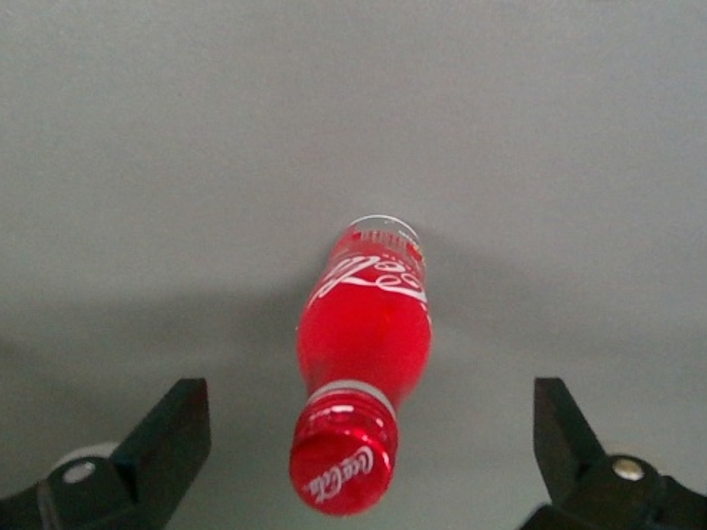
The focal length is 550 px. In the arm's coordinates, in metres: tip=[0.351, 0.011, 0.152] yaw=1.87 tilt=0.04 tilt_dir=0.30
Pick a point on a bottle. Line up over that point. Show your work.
Bottle: at (366, 324)
Spot straight below the gripper: (365, 389)
Error right in the picture ≈ -0.002 m
Error up in the picture ≈ 0.006 m
Picture right, in the arm's axes = (cos(yaw), sin(yaw)) = (cos(1.87), sin(1.87)) = (-0.295, 0.956)
Picture up, in the arm's axes = (-sin(yaw), cos(yaw)) = (-0.956, -0.295)
Move = error right × picture right + error up × picture up = -0.002 × (-0.295, 0.956) + 0.006 × (-0.956, -0.295) = (-0.005, -0.004) m
Target = tip + move = (0.351, 0.011) + (-0.005, -0.004) = (0.346, 0.007) m
Distance to move = √((-0.005)² + (-0.004)²) = 0.006 m
Lined up before moving (within 0.02 m)? 0.006 < 0.02, so yes
